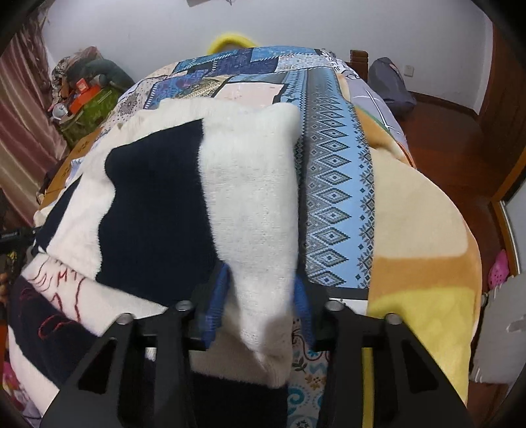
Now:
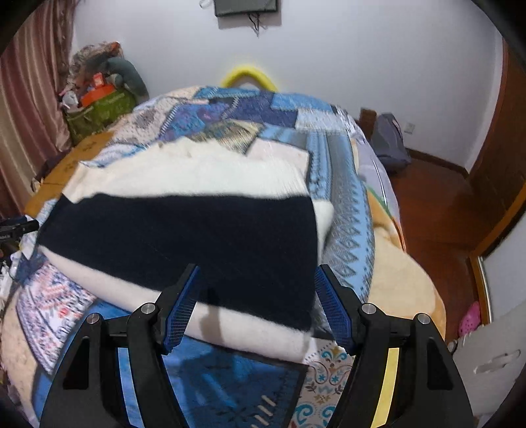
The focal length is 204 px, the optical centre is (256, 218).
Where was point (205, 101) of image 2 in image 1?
[184, 72]
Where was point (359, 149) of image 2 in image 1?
[349, 82]
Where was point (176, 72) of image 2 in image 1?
[158, 57]
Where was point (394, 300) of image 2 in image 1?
[409, 236]
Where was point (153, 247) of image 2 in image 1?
moved
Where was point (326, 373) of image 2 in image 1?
hidden
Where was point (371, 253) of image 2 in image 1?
[367, 169]
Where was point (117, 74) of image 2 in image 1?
[100, 75]
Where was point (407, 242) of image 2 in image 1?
hidden
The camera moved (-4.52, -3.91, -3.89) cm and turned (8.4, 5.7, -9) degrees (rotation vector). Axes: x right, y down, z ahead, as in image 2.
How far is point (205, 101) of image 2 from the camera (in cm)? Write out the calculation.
In image 1: (184, 72)
Lens distortion: too large to triangulate
Estimated depth ≈ 59.3 cm
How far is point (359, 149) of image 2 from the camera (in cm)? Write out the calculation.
In image 1: (349, 82)
Lens distortion: too large to triangulate
Estimated depth ≈ 43.0 cm
